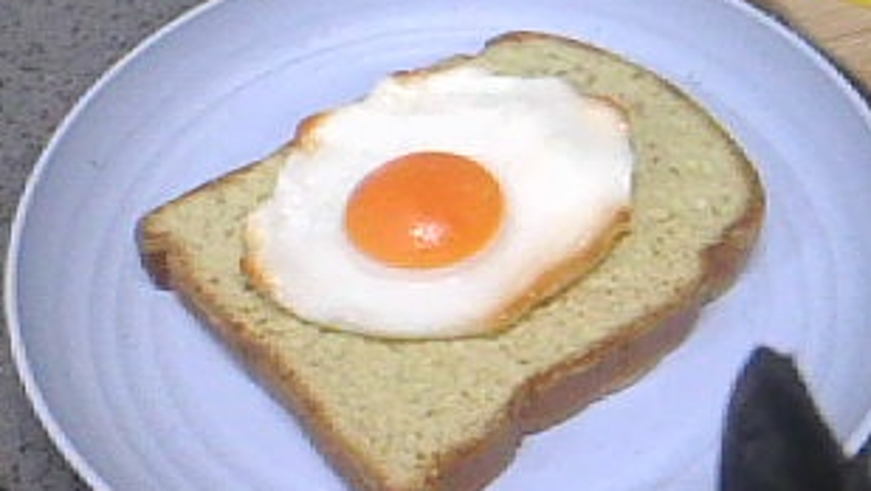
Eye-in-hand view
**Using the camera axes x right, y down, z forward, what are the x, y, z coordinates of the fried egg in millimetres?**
(11, -2, 338)

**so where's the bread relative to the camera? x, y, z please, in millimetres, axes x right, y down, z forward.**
(7, 48, 311)

